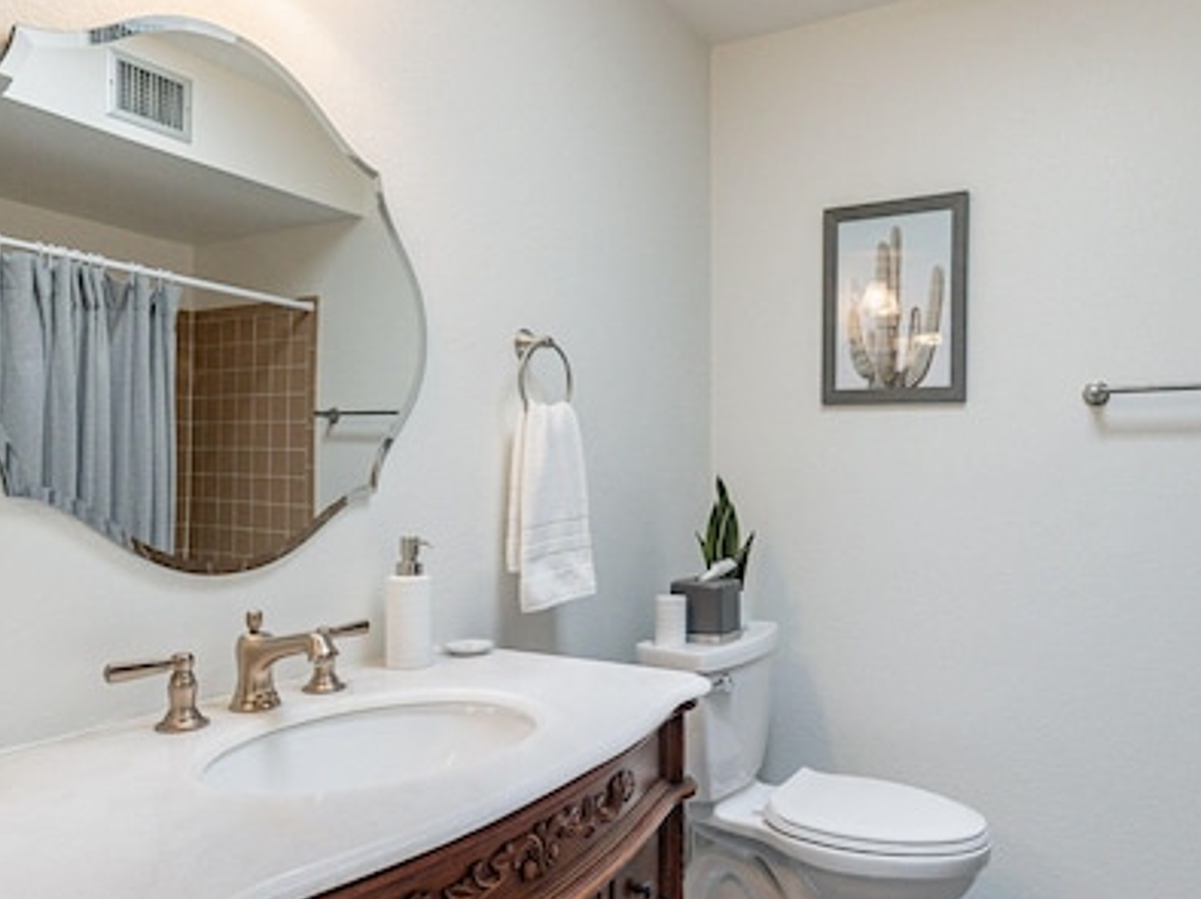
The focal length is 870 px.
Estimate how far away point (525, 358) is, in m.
1.717
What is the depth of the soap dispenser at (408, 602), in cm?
132.5
